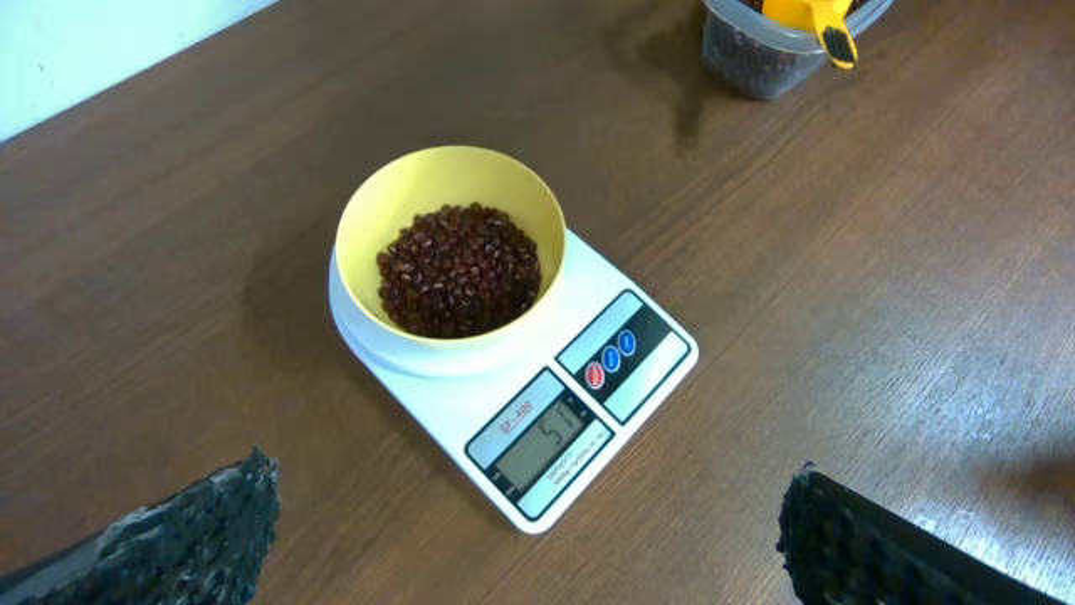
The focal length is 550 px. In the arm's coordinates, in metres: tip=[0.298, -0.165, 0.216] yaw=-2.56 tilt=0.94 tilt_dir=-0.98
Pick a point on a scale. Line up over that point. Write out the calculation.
Scale: pixel (531, 409)
Going straight down, the gripper lands at: (536, 557)
Offset right in the picture ≈ -0.004 m
Offset up in the picture ≈ 0.076 m
Picture right, in the arm's axes = (cos(yaw), sin(yaw)) = (cos(-2.56), sin(-2.56)) = (-0.836, -0.549)
Picture up, in the arm's axes = (-sin(yaw), cos(yaw)) = (0.549, -0.836)
Move = offset right · picture right + offset up · picture up = -0.004 · (-0.836, -0.549) + 0.076 · (0.549, -0.836) = (0.045, -0.061) m
New position = tip + move = (0.298, -0.165) + (0.045, -0.061) = (0.343, -0.226) m
Length of the move = √(0.045² + (-0.061)²) = 0.076 m
Lined up before the move (within 0.02 m)? 0.076 ≥ 0.02, so no
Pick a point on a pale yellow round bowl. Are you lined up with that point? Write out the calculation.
Pale yellow round bowl: pixel (457, 175)
Going straight down, the gripper lands at: (536, 557)
Offset right in the picture ≈ -0.049 m
Offset up in the picture ≈ 0.201 m
Picture right, in the arm's axes = (cos(yaw), sin(yaw)) = (cos(-2.56), sin(-2.56)) = (-0.836, -0.549)
Picture up, in the arm's axes = (-sin(yaw), cos(yaw)) = (0.549, -0.836)
Move = offset right · picture right + offset up · picture up = -0.049 · (-0.836, -0.549) + 0.201 · (0.549, -0.836) = (0.151, -0.141) m
New position = tip + move = (0.298, -0.165) + (0.151, -0.141) = (0.449, -0.306) m
Length of the move = √(0.151² + (-0.141)²) = 0.207 m
Lined up (within 0.02 m)? 0.207 ≥ 0.02, so no
